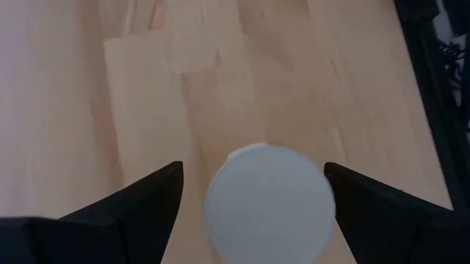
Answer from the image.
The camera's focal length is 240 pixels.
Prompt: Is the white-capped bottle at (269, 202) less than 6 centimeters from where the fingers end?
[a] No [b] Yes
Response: b

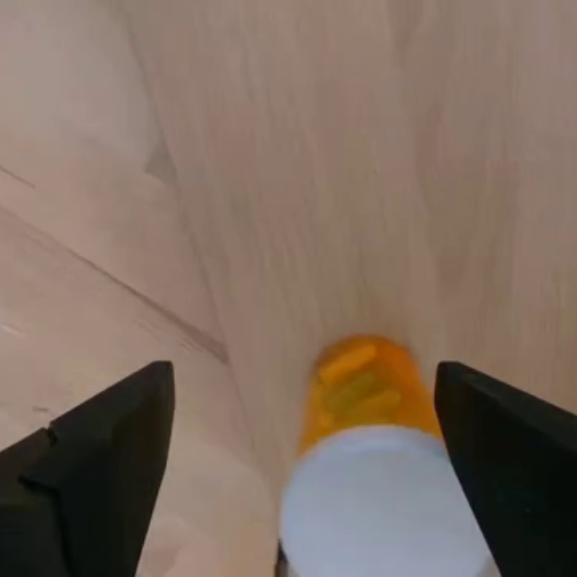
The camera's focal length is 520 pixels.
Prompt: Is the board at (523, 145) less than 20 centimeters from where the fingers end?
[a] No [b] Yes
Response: b

